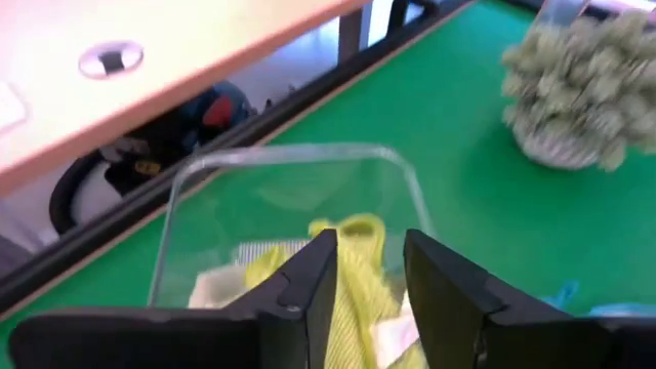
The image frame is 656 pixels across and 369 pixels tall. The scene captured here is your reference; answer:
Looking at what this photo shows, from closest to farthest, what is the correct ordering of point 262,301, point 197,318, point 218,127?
point 197,318, point 262,301, point 218,127

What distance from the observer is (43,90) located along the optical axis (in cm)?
38.3

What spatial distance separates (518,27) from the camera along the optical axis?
1.753 ft

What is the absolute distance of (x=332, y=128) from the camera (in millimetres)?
394

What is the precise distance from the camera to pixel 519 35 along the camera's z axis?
520mm

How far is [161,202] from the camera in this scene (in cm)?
32.1

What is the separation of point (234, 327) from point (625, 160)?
0.49m

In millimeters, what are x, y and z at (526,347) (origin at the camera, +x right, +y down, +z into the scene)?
(27, 22, 45)

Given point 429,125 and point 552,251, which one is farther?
point 429,125

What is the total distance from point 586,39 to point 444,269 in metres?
0.31

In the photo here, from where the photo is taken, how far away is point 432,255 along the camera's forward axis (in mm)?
81

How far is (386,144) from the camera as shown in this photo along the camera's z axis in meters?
0.38

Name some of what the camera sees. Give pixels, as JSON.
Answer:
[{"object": "clear tub", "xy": [287, 154]}]

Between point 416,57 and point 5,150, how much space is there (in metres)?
0.50

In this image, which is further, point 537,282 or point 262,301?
point 537,282

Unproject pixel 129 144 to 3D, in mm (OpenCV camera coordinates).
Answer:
(-513, -112, 839)

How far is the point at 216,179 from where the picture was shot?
1.119ft

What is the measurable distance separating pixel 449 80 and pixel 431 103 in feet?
0.19
